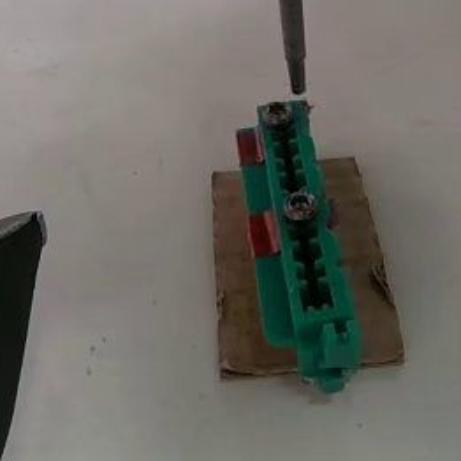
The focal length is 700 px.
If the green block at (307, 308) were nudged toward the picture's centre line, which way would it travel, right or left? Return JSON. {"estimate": "left"}
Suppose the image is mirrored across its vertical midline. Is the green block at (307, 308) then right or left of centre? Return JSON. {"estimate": "left"}
